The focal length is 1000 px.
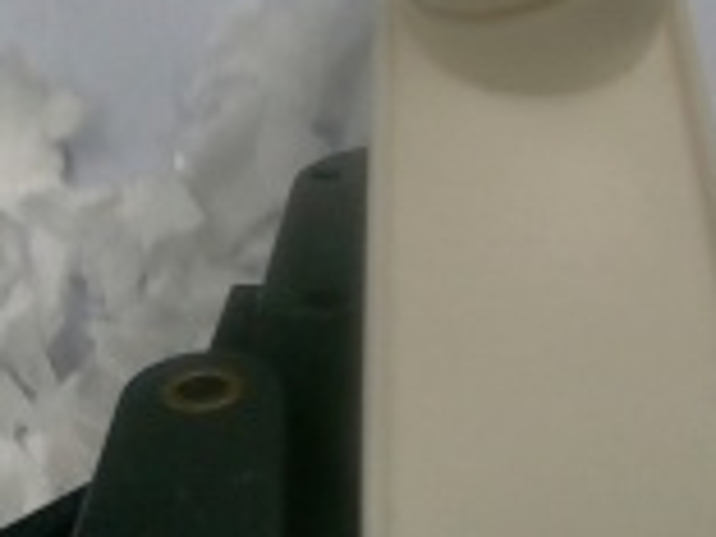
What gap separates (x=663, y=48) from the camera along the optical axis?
97mm

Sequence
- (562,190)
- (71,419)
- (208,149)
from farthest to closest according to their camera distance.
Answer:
1. (208,149)
2. (71,419)
3. (562,190)

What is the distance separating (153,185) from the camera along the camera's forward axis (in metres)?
0.179

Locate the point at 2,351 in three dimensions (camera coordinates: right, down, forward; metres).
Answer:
(-0.055, 0.013, 0.161)

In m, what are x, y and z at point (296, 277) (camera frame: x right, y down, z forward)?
(-0.005, 0.001, 0.089)

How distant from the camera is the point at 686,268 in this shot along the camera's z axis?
3.21 inches

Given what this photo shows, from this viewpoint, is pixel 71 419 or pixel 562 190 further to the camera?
pixel 71 419

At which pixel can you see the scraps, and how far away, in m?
(20, 286), 0.167 m

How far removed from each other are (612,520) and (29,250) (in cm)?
12.6

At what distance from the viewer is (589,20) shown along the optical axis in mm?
92

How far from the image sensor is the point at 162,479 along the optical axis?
6.6 centimetres

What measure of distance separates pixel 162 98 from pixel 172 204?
0.077ft

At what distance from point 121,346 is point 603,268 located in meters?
0.101

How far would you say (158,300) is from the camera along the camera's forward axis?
0.169 meters

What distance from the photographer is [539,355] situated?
78 millimetres

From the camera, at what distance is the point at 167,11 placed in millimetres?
199

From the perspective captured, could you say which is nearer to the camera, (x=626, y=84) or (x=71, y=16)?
(x=626, y=84)

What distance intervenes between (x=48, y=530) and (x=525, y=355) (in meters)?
0.038
